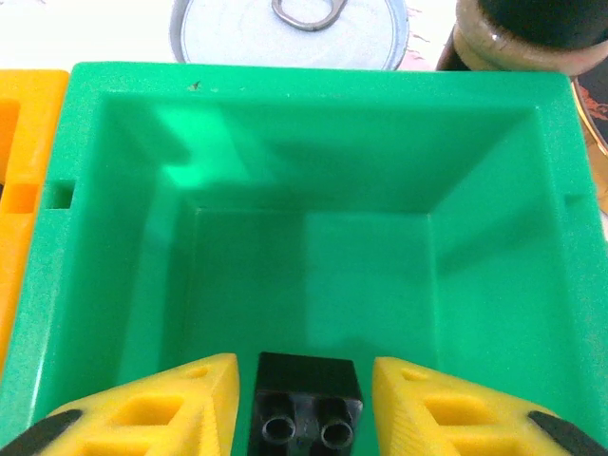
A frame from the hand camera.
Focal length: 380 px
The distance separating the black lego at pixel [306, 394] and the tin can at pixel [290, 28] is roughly 10.7 cm.
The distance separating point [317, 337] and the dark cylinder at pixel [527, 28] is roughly 11.6 cm.
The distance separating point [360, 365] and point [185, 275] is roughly 7.6 cm.
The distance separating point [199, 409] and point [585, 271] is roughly 8.0 cm.
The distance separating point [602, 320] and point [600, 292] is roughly 0.6 cm.
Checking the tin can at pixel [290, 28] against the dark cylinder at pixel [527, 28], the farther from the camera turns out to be the tin can.
